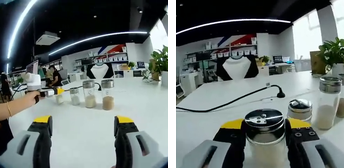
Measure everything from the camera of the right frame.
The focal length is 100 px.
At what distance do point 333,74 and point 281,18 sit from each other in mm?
3766

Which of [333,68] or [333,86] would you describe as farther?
[333,68]

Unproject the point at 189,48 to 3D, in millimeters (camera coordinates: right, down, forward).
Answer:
(-3905, -1813, 3872)

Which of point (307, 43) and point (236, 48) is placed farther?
point (236, 48)

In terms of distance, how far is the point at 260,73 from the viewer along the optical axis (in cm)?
271.9

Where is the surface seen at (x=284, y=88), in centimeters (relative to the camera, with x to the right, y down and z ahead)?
(14.1, 2.7, 53.9)

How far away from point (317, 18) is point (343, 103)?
326.8 centimetres

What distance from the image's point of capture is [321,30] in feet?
6.78

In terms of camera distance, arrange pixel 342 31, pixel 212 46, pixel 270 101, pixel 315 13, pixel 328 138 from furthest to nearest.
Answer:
1. pixel 212 46
2. pixel 315 13
3. pixel 342 31
4. pixel 270 101
5. pixel 328 138

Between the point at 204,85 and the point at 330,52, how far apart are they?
46.19 inches

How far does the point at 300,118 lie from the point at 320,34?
3.16 m

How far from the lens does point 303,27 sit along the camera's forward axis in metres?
2.89

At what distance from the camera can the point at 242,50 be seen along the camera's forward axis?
181.92 inches

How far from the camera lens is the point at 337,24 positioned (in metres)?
1.47

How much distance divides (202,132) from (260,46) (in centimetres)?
499.7

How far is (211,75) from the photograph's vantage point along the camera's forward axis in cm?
416.4

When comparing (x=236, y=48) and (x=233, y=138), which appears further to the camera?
(x=236, y=48)

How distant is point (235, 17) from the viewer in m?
3.04

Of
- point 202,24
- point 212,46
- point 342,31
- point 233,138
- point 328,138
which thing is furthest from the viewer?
point 212,46

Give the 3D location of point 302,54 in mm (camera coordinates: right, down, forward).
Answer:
(1667, -1175, 3386)

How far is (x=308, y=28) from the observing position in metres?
2.63

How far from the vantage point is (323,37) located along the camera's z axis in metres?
2.07

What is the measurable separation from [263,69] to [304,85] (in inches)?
87.09
